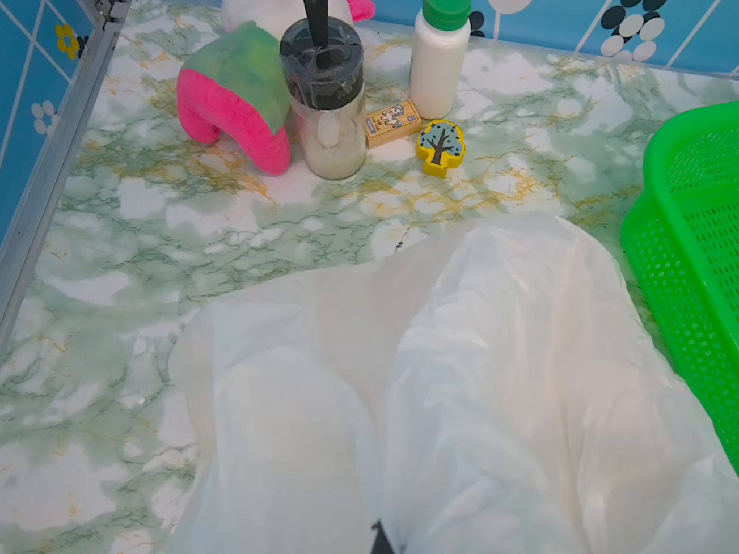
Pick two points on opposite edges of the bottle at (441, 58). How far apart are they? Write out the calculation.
Actual span: about 4.8 cm
Opposite edges: (411, 55), (463, 61)
Apparent span = sqrt((463 - 411)^2 + (61 - 55)^2) = 52 px
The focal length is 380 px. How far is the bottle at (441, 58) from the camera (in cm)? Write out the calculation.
Depth = focal length * actual span / apparent span = 380 * 4.8 / 52 = 35.1 cm
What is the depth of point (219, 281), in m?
0.345
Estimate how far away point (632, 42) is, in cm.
47.0
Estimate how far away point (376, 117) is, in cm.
38.9
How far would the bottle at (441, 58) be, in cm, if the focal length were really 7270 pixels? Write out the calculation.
Depth = focal length * actual span / apparent span = 7270 * 4.8 / 52 = 671.1 cm
